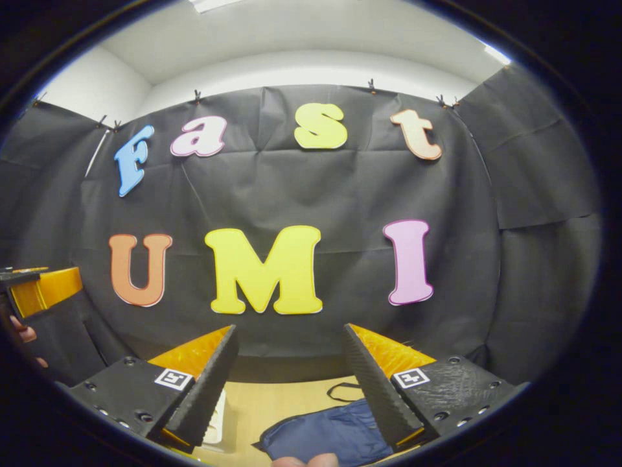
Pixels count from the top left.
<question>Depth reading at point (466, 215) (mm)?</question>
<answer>Roughly 683 mm</answer>
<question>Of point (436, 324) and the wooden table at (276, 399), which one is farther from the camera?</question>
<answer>Point (436, 324)</answer>
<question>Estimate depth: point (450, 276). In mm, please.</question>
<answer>Roughly 654 mm</answer>
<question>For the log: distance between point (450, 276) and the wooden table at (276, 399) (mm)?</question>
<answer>Roughly 794 mm</answer>
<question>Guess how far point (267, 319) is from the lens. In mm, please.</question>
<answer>Roughly 588 mm</answer>
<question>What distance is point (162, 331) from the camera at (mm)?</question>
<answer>Roughly 523 mm</answer>
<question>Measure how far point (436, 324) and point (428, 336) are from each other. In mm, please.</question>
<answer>Roughly 55 mm</answer>
